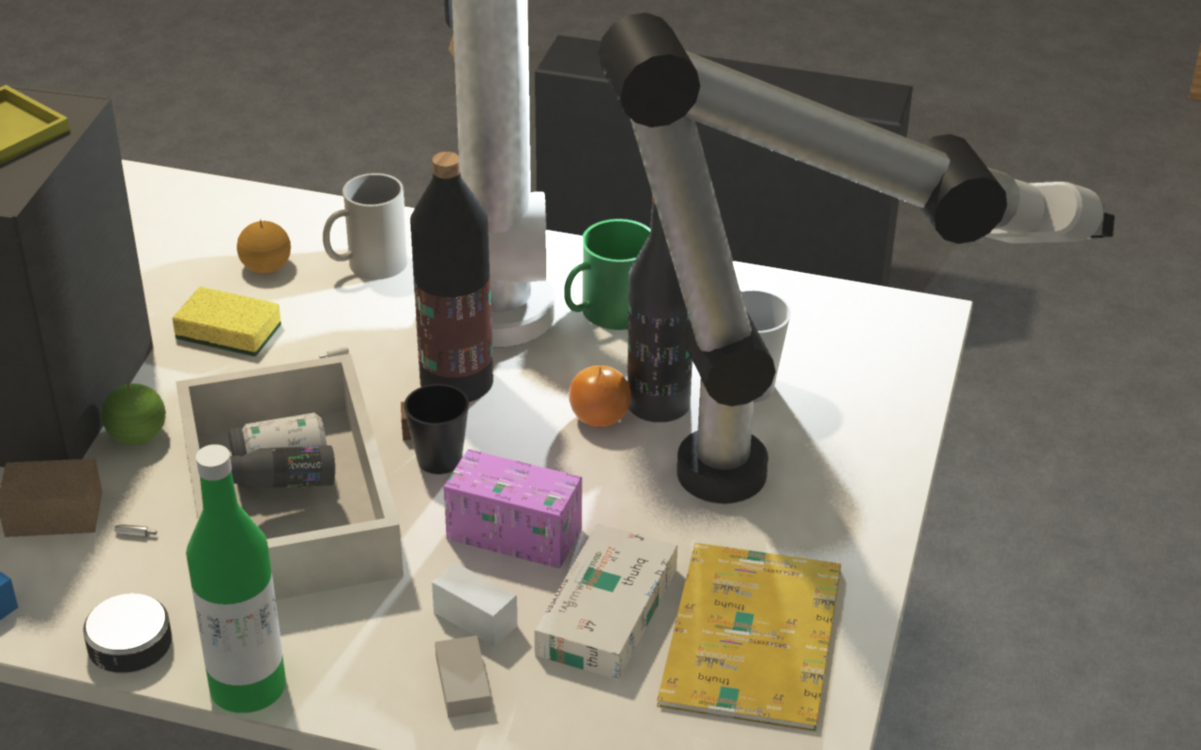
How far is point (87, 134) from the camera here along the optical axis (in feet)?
6.900

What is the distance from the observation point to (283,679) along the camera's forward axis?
1923mm

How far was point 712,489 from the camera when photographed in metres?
2.135

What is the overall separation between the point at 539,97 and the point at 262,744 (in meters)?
1.288

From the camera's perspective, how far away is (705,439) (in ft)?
6.981

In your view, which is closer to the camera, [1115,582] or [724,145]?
[1115,582]

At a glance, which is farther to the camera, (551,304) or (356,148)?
(356,148)

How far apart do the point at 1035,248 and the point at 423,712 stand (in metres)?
2.415

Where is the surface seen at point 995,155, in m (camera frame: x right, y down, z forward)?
(0.872, -0.485, 4.275)

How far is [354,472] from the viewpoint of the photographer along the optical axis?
2182 millimetres

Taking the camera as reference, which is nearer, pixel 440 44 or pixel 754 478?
pixel 754 478

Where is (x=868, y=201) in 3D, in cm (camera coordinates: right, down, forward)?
(48.0, -31.2, 347.4)

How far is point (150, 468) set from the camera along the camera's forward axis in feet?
7.186

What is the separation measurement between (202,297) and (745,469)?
726 millimetres

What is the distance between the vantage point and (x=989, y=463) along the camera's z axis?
3458 mm

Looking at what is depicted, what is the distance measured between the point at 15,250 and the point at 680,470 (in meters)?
0.747

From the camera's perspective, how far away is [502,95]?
7.196 feet

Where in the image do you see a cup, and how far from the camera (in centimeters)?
(437, 426), 212.8 centimeters
